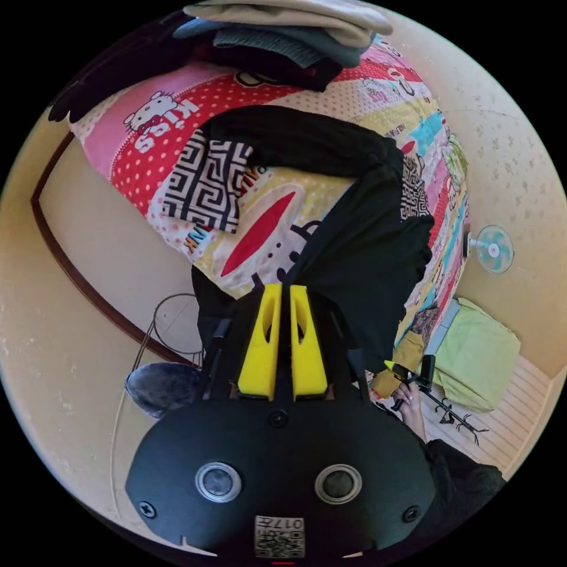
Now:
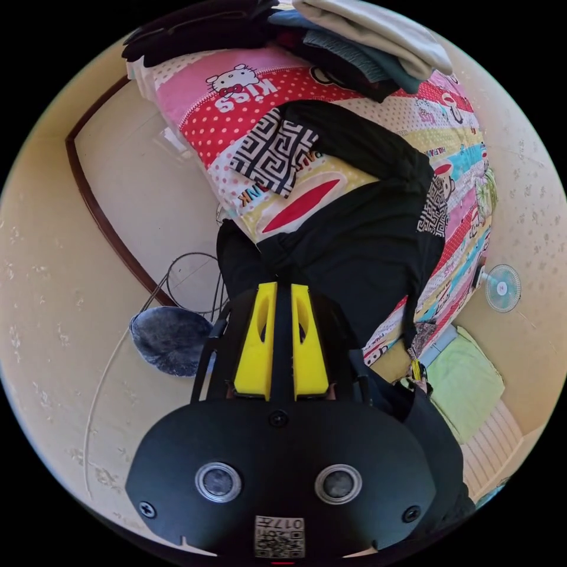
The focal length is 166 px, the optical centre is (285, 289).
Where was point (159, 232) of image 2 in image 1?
[136, 281]
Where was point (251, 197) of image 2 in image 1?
[196, 241]
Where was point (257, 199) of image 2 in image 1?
[203, 242]
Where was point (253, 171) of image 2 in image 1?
[189, 211]
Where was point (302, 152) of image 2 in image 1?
[238, 173]
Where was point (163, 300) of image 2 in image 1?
[155, 348]
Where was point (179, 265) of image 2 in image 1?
[163, 310]
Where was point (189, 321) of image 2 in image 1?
[180, 375]
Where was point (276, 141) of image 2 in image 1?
[207, 168]
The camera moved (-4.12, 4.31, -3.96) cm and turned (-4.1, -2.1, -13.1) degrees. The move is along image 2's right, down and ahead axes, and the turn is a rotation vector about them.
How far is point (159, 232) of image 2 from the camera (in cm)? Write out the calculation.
Match in image 1: (136, 281)
Lens distortion: too large to triangulate
Estimated depth ≈ 69.6 cm
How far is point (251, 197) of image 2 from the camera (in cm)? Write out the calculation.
Match in image 1: (196, 241)
Lens distortion: too large to triangulate
Estimated depth ≈ 24.4 cm
